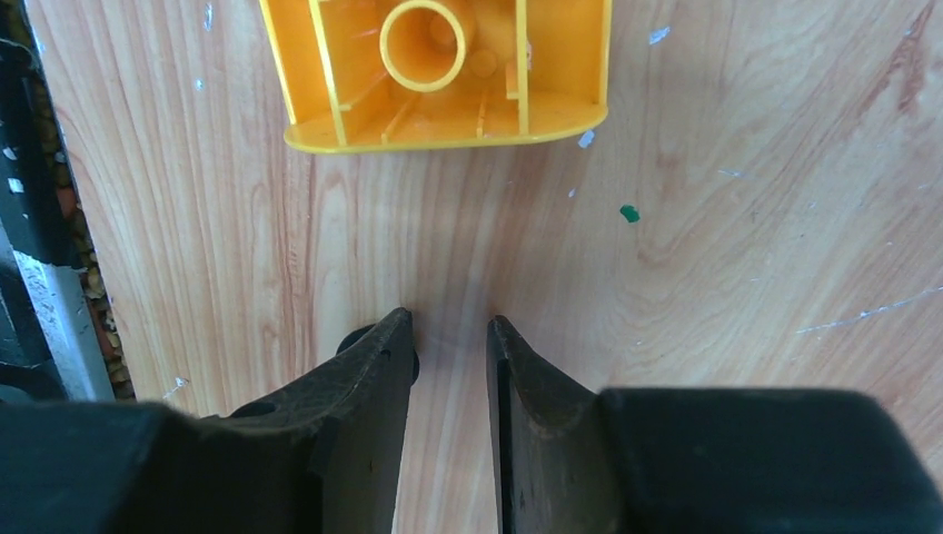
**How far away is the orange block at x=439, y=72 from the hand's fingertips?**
8.8 centimetres

